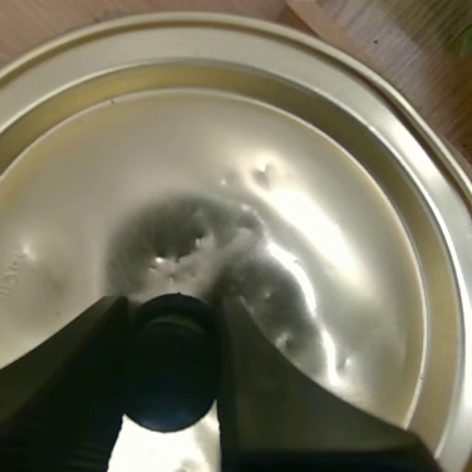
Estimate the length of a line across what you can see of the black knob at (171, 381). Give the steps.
True size ~ 3.2 cm
Edges: (171, 294), (171, 431)
Apparent size = 431 - 294 = 137 px
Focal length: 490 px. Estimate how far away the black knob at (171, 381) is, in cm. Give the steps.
Depth = focal length * true size / apparent size = 490 * 3.2 / 137 = 11.4 cm
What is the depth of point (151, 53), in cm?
12.9
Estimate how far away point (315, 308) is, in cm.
13.5
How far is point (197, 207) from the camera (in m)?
0.14
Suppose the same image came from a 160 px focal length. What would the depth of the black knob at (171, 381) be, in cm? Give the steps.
Depth = focal length * true size / apparent size = 160 * 3.2 / 137 = 3.7 cm
